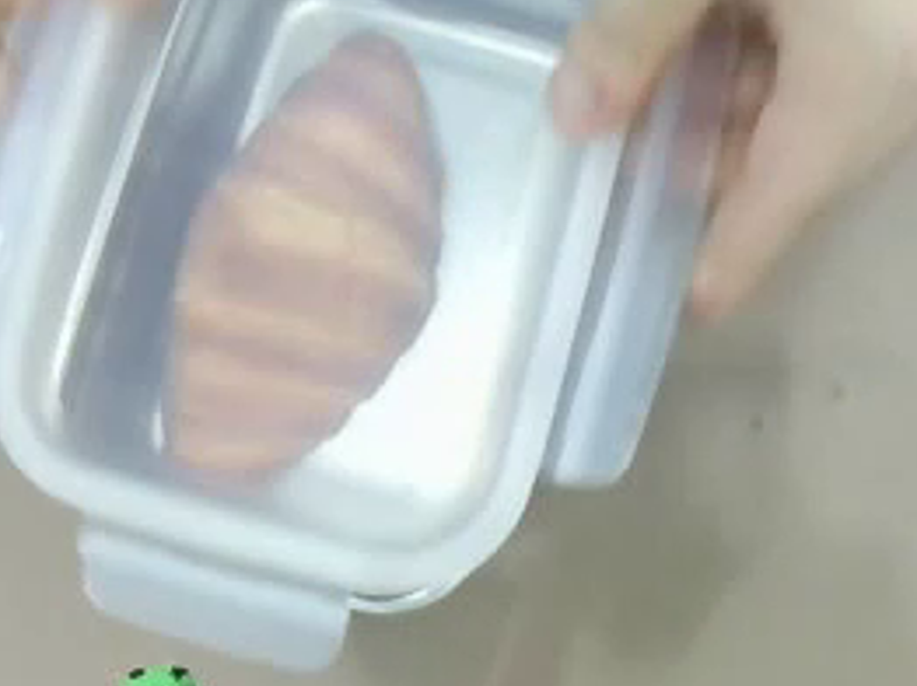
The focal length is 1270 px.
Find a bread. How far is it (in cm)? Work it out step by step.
Location: (309, 267)
Edge pixels: (185, 242), (435, 273)
Size in pixels = √((435 − 185)² + (273 − 242)²) = 252 px
Real size ≈ 6.6 cm
Depth = focal length × real size ÷ size in pixels = 1270 × 6.6 ÷ 252 = 33.3 cm
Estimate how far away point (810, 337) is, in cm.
38.0
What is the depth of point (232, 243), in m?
0.321
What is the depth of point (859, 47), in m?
0.230
